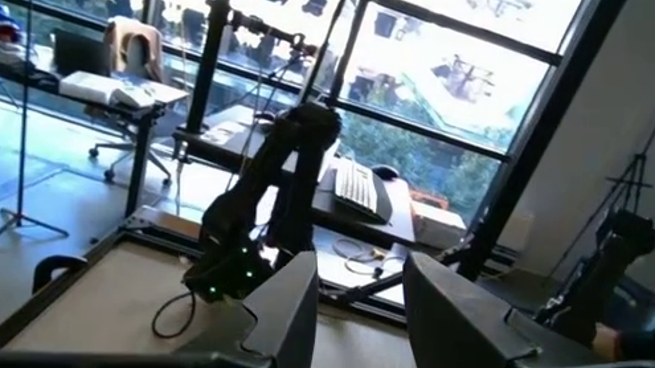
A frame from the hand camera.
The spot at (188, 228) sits 101.3 cm from the camera.
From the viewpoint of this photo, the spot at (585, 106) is 295.0 cm away.
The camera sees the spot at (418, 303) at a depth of 9.2 cm.
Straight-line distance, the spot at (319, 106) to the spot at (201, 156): 60.5 cm.
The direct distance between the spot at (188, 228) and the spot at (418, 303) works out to 99.0 cm.
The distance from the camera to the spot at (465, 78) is 332.4 cm.
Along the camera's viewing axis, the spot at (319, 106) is 76.2 cm out.
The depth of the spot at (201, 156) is 124.9 cm.
